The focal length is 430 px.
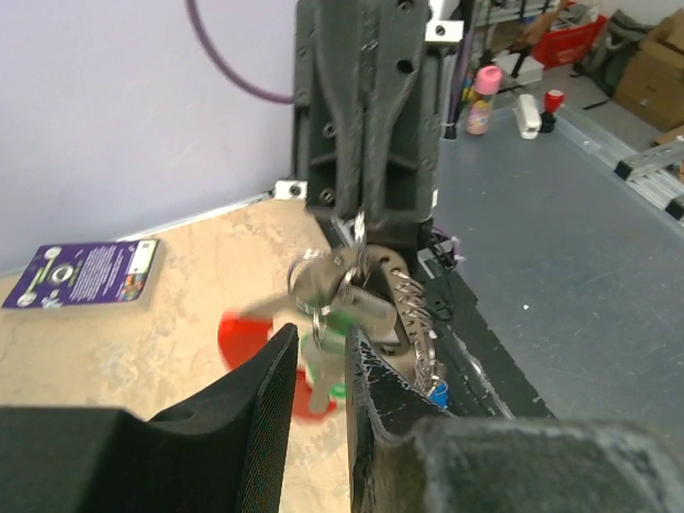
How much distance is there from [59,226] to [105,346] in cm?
26.1

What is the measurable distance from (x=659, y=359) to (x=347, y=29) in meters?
0.583

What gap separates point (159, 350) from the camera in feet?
1.898

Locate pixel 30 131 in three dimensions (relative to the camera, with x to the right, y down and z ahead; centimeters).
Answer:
(-43.6, -17.5, 59.7)

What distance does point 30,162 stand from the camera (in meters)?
0.625

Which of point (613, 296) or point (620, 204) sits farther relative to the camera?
point (620, 204)

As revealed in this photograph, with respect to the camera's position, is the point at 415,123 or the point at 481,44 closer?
the point at 415,123

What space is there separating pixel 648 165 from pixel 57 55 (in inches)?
36.87

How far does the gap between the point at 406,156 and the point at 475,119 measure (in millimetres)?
706

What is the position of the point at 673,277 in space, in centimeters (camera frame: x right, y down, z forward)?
(48.5, 3.0, 61.3)

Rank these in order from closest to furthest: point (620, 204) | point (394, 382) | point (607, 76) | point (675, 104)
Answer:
point (394, 382), point (620, 204), point (675, 104), point (607, 76)

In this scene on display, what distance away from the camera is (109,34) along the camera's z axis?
0.553 meters

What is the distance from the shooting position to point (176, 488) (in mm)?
45

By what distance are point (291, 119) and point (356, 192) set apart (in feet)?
2.129

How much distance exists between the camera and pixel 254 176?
794mm

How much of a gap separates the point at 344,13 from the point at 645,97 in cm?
267.5

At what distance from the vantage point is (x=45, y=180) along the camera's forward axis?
25.70 inches

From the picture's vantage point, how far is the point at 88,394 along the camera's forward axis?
0.541 meters

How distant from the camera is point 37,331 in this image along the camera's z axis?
1.989 feet

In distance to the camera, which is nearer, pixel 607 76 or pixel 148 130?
pixel 148 130

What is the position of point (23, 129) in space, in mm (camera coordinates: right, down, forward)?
(-441, -176, 591)

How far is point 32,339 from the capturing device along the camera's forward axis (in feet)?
1.960

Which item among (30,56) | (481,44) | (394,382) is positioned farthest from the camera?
(481,44)
